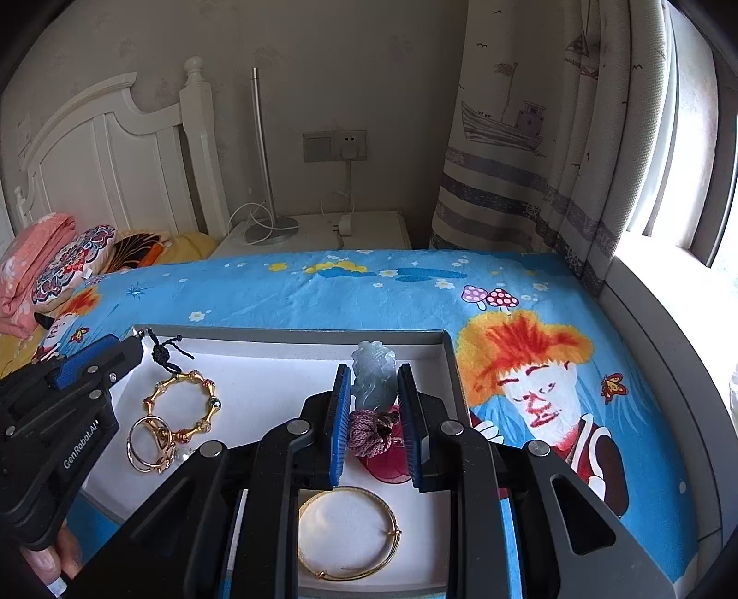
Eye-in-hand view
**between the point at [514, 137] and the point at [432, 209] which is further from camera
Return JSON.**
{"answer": "point at [432, 209]"}

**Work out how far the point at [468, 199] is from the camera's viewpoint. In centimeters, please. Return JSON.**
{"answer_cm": 48.3}

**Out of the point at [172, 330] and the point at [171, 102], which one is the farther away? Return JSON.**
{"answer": "point at [171, 102]"}

